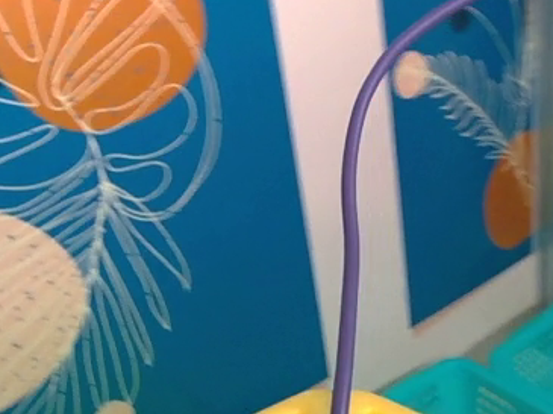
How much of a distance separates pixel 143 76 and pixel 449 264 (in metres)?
0.450

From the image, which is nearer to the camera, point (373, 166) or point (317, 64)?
point (317, 64)

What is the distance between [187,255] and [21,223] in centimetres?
13.8

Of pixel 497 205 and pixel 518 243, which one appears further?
pixel 518 243

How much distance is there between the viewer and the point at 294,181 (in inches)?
22.69

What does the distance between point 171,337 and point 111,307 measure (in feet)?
0.220

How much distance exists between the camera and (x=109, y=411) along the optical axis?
1.737 feet

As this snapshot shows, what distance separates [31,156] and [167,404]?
25.7cm

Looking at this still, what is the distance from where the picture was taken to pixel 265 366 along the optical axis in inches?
24.11

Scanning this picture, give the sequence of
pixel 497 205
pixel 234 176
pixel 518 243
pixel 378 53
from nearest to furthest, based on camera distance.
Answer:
1. pixel 234 176
2. pixel 378 53
3. pixel 497 205
4. pixel 518 243

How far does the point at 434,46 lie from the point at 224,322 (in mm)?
364

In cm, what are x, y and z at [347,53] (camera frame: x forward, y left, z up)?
(57.6, -7.0, 14.9)

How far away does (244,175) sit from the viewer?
54.6 cm

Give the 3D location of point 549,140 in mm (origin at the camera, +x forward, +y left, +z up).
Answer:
(769, -366, 90)

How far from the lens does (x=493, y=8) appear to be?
2.203ft

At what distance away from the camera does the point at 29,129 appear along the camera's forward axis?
0.441m

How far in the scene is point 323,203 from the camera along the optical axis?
1.979ft

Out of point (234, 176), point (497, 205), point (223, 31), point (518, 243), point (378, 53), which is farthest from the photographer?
point (518, 243)

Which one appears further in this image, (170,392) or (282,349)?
(282,349)

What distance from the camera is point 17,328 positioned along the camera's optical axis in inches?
18.52

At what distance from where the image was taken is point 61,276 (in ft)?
1.569

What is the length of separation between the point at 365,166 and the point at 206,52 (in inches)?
8.38

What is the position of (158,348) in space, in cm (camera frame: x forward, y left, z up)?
(54.0, 10.4, -12.5)
